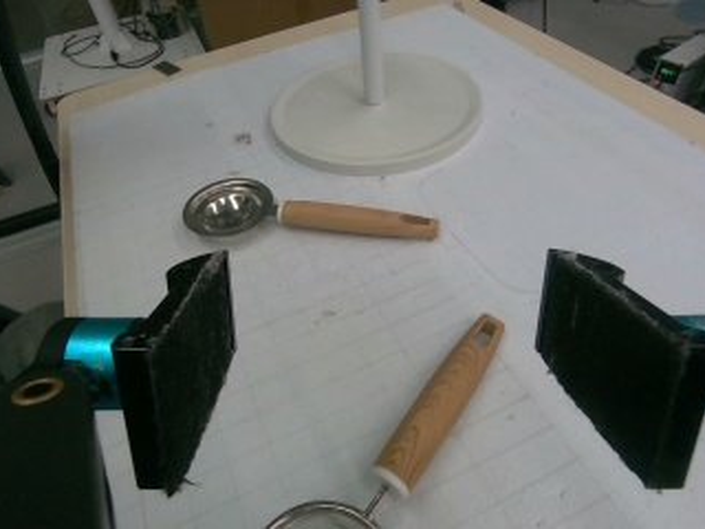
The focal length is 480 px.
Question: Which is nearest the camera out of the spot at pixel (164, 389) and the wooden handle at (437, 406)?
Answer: The spot at pixel (164, 389).

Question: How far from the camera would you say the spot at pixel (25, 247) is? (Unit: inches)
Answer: 54.2 inches.

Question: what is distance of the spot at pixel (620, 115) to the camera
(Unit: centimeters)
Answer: 44.3 centimeters.

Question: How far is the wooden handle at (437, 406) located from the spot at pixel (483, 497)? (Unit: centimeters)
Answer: 4.8 centimeters.

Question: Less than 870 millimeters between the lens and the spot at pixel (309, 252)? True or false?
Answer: True.

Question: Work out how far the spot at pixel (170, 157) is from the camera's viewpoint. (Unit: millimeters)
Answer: 467 millimeters.

